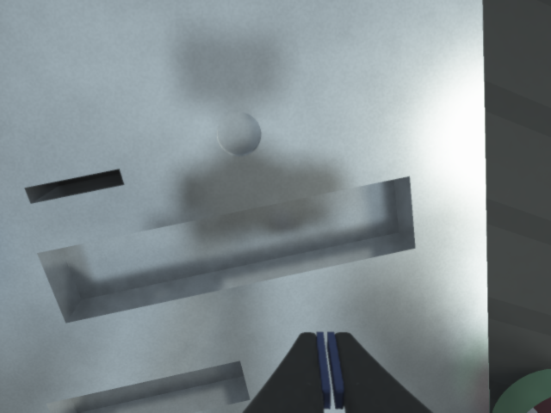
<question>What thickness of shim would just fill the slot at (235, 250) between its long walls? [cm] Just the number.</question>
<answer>2.8</answer>
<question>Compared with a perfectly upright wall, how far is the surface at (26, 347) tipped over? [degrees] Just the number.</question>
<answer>90</answer>
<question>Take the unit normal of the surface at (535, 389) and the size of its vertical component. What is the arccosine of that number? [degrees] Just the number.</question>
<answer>90</answer>
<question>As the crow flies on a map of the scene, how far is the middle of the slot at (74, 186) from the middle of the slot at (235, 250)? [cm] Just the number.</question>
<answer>5.6</answer>
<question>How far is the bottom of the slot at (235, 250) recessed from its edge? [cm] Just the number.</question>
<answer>1.6</answer>
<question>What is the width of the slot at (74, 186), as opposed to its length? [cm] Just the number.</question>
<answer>0.5</answer>
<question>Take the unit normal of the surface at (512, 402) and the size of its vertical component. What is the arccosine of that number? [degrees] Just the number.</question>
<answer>90</answer>
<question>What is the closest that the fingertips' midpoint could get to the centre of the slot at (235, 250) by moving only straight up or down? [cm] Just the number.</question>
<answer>3.1</answer>
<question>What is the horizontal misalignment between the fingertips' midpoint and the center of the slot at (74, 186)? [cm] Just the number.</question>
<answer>8.7</answer>
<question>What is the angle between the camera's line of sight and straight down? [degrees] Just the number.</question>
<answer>19</answer>
